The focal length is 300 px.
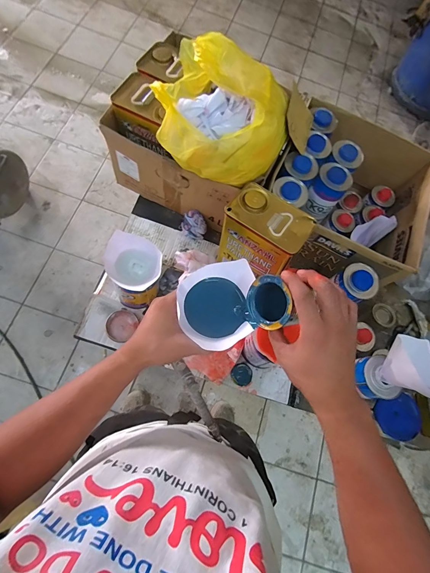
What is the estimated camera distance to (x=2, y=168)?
114.0 cm

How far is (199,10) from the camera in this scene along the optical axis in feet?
6.959

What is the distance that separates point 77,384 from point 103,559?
0.191 m

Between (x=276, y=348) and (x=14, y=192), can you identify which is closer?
(x=276, y=348)

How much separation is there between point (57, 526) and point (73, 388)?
154 mm

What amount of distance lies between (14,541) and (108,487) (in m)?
0.091

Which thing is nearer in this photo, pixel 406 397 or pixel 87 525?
pixel 87 525

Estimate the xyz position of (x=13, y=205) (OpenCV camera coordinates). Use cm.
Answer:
(-85.9, -34.6, 127.7)

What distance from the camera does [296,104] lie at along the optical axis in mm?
714

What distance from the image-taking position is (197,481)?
13.06 inches

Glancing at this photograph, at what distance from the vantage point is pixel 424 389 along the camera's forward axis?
1.682ft

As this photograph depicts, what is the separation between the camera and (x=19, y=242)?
1399 millimetres

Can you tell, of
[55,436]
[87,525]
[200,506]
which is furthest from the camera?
[55,436]

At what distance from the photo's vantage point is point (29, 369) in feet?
4.188

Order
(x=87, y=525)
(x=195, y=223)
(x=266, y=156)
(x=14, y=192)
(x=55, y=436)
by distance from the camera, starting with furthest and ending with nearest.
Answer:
(x=14, y=192)
(x=195, y=223)
(x=266, y=156)
(x=55, y=436)
(x=87, y=525)

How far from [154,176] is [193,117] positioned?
216mm

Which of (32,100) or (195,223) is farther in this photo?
(32,100)

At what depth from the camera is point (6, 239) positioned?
4.602 feet

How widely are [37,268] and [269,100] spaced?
4.186 feet

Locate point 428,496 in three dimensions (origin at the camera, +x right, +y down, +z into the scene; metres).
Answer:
(0.981, 0.968, 1.379)

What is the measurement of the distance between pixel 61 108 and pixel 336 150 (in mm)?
1642

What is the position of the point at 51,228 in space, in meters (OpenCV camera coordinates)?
(-0.802, -0.287, 1.473)

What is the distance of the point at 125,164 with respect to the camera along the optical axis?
744mm
